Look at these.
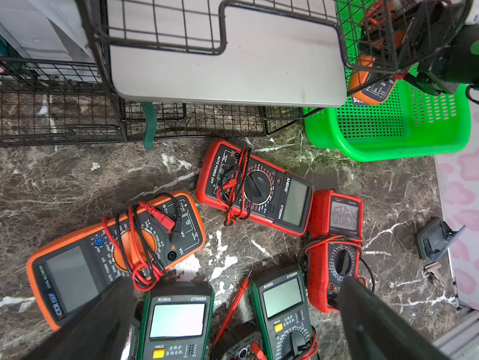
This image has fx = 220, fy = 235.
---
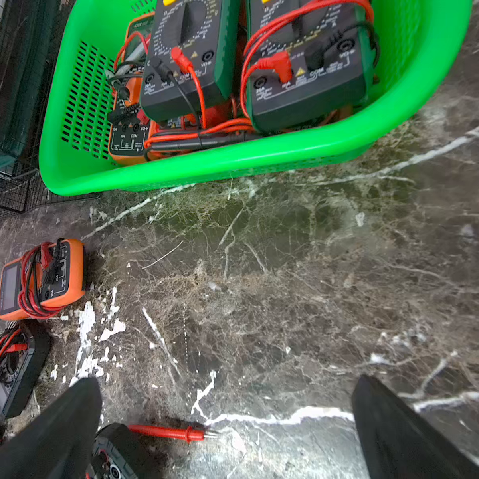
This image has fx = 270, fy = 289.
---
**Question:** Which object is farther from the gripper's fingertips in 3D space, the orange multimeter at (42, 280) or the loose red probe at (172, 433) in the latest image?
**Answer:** the orange multimeter

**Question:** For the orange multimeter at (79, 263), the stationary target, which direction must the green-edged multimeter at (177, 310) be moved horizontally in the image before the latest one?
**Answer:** left

